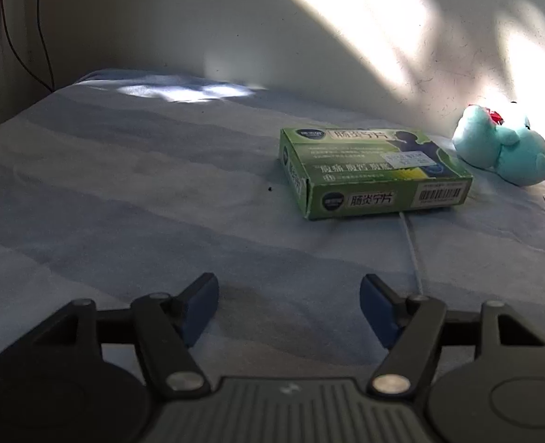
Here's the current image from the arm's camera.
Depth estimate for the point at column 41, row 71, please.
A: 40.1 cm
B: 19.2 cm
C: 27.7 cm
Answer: A: 40.1 cm
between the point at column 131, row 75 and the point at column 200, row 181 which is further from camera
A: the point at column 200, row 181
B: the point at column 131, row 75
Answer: B: the point at column 131, row 75
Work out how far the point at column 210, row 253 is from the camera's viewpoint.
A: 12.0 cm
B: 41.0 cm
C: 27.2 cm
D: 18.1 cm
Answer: D: 18.1 cm
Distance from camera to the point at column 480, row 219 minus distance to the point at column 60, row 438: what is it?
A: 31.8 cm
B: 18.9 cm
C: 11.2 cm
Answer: B: 18.9 cm
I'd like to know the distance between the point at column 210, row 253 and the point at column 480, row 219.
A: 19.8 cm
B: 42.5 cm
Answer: A: 19.8 cm
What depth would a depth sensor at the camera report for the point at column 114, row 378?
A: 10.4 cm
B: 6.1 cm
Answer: B: 6.1 cm
